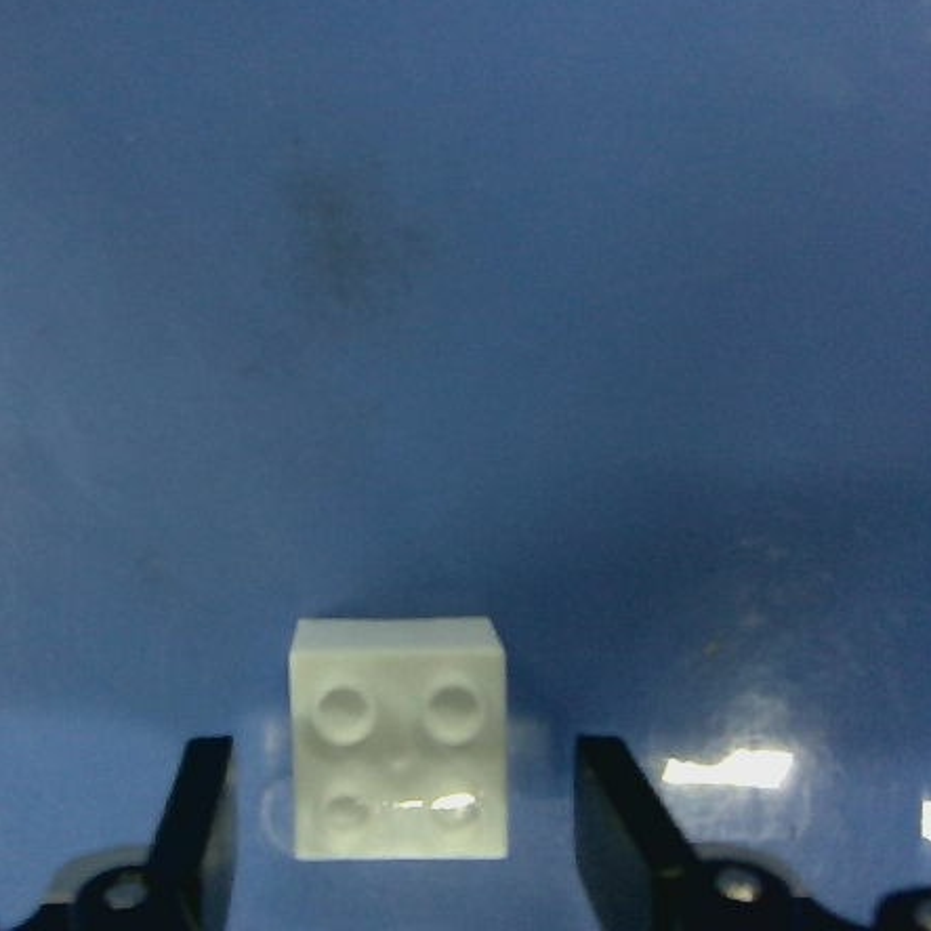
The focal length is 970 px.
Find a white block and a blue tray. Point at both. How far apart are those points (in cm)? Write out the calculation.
White block: at (396, 698), depth ≈ 14.9 cm
Blue tray: at (156, 291), depth ≈ 16.6 cm
Offset in the image plane ≈ 7.6 cm
Depth offset = 16.6 - 14.9 = 1.7 cm
Straight-line distance = √(offset in the image plane² + depth offset²) = √(7.6² + 1.7²) = 7.8 cm
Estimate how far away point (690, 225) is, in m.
0.160
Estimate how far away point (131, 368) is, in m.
0.167
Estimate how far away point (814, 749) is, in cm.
16.5
